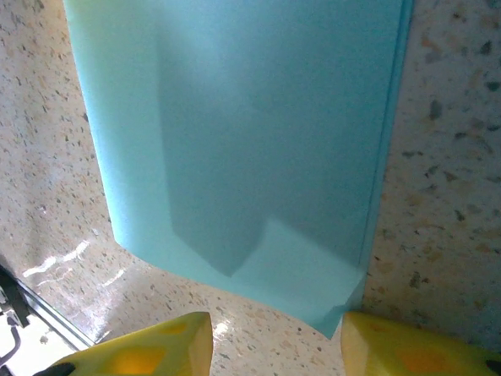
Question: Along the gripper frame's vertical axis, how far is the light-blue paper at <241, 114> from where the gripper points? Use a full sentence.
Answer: The TCP, moving up or down in the tool frame to center on the light-blue paper at <241, 114>, needs to go 5.6 centimetres up.

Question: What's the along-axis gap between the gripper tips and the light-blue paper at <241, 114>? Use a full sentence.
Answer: The gripper's remaining advance to be level with the light-blue paper at <241, 114> is 1.5 centimetres.

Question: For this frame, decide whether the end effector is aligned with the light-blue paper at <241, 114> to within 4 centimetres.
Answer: nope

